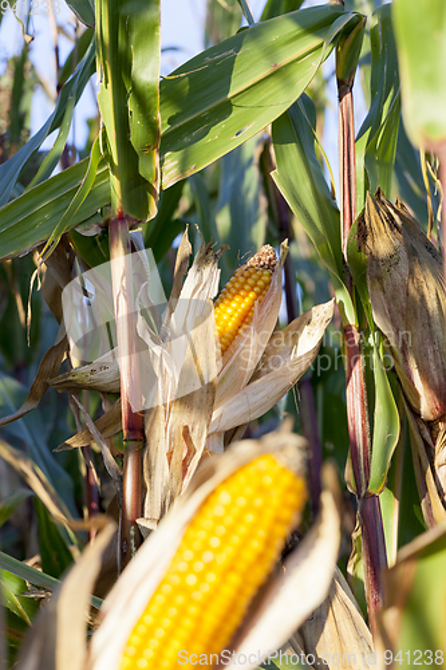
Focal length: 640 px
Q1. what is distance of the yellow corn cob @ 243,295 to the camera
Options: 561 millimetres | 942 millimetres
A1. 561 millimetres

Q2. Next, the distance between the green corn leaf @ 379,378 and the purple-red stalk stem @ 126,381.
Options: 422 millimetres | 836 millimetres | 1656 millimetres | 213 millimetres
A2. 213 millimetres

